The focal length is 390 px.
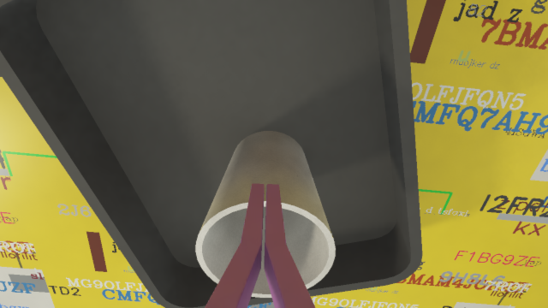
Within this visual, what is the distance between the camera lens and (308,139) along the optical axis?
0.238 metres

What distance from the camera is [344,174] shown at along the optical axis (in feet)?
0.829

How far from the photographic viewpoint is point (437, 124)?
0.770 ft

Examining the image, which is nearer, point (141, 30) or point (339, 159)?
point (141, 30)

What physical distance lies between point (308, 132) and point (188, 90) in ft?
0.245

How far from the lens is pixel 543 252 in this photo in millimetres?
295

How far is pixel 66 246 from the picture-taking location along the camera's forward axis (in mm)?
298

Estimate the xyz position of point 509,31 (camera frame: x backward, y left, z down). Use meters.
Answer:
(-0.203, -0.124, -0.064)

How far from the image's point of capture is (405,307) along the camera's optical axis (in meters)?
0.335

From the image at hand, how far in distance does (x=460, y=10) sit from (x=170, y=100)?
0.163 m

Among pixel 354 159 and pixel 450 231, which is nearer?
pixel 354 159

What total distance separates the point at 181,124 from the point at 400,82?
0.127 metres

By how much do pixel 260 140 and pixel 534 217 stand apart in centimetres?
20.7

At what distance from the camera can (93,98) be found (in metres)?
0.225

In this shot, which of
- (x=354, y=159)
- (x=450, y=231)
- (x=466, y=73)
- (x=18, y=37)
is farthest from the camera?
(x=450, y=231)

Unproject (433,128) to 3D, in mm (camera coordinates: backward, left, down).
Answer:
(-236, -97, -15)

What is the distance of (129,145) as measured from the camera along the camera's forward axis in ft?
0.795
